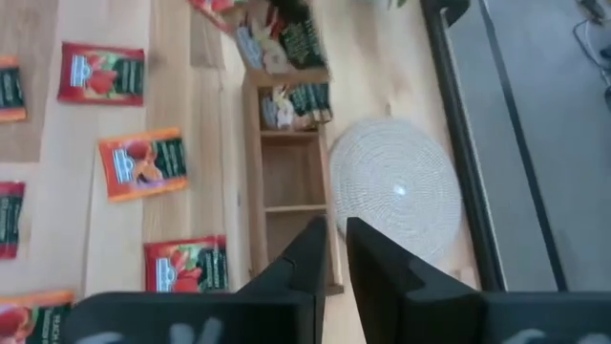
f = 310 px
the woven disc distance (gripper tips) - 302 millimeters
